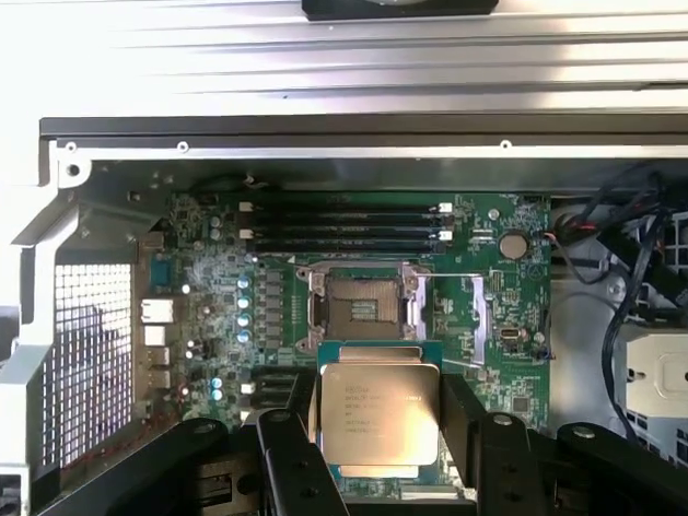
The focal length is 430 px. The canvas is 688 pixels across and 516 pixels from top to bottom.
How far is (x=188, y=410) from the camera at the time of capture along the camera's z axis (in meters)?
0.34

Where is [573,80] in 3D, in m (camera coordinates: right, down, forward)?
(0.187, -0.145, 0.350)

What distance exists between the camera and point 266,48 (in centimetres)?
36.0

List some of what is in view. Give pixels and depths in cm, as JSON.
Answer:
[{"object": "cpu", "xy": [379, 414], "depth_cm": 13.8}]

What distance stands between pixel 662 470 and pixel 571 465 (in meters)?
0.02

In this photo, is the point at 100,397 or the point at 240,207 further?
the point at 240,207

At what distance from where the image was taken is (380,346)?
14.9 cm

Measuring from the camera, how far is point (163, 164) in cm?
20.2

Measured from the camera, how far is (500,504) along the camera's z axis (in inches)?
2.79

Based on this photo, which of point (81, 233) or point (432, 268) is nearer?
point (81, 233)

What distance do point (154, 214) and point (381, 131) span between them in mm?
173

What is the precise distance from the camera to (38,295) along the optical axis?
203mm

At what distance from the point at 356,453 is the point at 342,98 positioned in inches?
11.62

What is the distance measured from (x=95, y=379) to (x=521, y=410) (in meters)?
0.30

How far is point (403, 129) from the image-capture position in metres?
0.18

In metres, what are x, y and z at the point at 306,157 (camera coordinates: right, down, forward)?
(-0.016, -0.043, 0.184)

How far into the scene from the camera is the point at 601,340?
1.111ft

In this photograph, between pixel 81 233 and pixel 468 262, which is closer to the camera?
pixel 81 233
